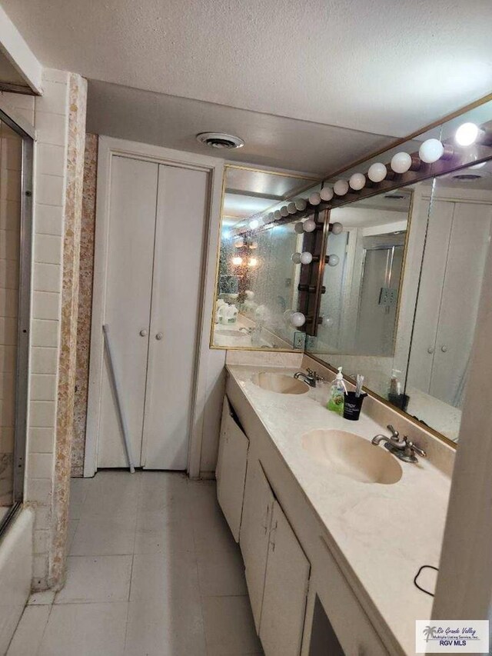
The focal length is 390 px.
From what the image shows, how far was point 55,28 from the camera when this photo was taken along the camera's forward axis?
120 centimetres

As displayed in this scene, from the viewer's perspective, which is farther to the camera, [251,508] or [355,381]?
[355,381]

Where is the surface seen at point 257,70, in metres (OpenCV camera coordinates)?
(0.04, -0.88, 1.32)

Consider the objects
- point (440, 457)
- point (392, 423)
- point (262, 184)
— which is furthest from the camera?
point (262, 184)

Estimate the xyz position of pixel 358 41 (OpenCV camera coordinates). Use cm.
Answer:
(33, -83, 112)

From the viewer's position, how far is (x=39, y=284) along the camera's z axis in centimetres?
151

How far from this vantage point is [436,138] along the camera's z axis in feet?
5.24

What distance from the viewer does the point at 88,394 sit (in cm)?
245

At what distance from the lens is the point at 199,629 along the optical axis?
1.56 m

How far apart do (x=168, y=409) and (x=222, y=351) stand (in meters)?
0.55

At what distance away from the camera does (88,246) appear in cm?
233

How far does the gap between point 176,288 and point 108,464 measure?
4.17 feet

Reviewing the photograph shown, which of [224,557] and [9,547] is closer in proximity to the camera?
[9,547]

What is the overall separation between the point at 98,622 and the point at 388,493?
4.21ft

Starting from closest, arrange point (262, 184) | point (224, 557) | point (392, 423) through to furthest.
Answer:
point (392, 423), point (224, 557), point (262, 184)

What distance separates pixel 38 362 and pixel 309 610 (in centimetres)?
129

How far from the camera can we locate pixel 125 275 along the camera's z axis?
8.05ft

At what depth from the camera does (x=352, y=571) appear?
0.84m

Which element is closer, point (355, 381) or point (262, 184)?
point (355, 381)

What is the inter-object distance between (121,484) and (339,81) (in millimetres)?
2460

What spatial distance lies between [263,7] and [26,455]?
176 cm

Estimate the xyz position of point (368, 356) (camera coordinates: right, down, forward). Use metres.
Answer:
(0.63, 0.15, 1.97)

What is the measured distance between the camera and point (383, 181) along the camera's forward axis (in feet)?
6.14
